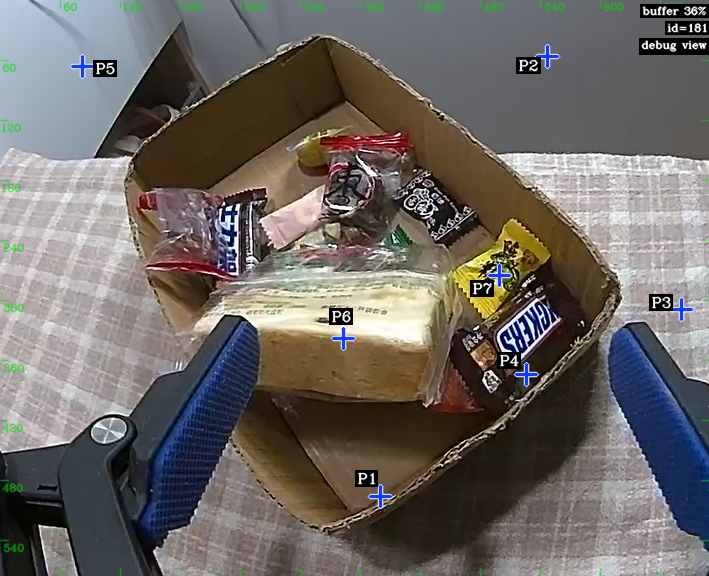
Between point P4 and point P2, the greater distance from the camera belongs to point P2.
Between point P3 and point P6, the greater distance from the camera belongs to point P3.
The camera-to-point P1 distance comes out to 24.2 centimeters.
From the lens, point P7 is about 24.2 centimeters away.
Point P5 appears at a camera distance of 57.7 centimeters.
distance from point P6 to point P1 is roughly 9.4 centimeters
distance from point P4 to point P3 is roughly 10.2 centimeters
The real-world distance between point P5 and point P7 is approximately 61.3 centimeters.
